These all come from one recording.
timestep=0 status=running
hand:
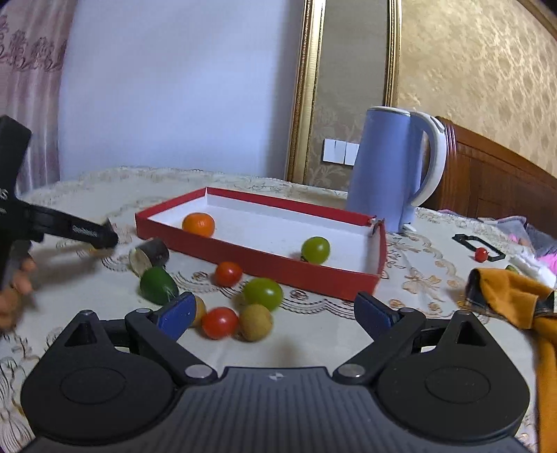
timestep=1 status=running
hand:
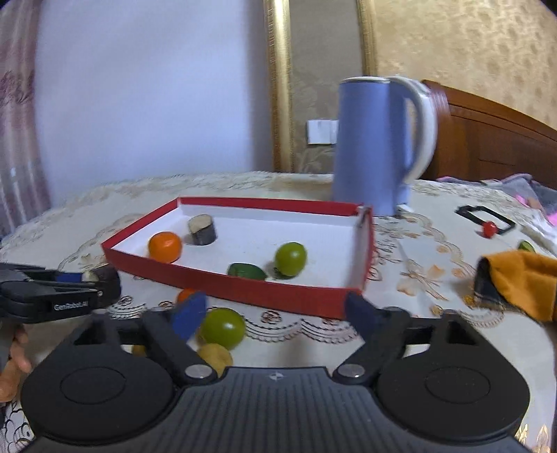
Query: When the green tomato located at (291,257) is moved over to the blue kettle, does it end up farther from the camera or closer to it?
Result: Farther
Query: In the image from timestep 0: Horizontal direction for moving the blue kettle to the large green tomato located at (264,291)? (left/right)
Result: Left
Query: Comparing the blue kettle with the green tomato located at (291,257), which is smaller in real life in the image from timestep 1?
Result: The green tomato
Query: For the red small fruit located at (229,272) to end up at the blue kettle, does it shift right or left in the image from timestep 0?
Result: Right
